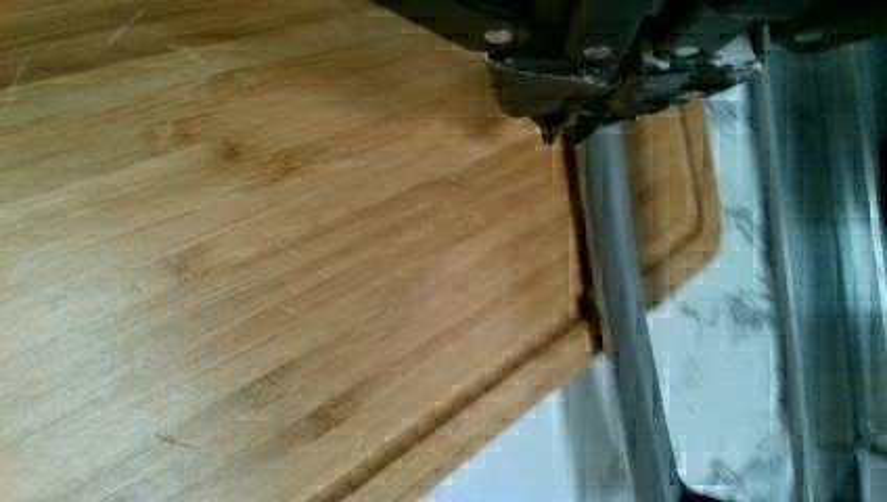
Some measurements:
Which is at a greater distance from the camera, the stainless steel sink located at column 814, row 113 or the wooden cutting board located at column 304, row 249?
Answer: Farther: the stainless steel sink
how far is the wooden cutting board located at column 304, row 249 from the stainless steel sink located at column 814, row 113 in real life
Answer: Approximately 301 mm.
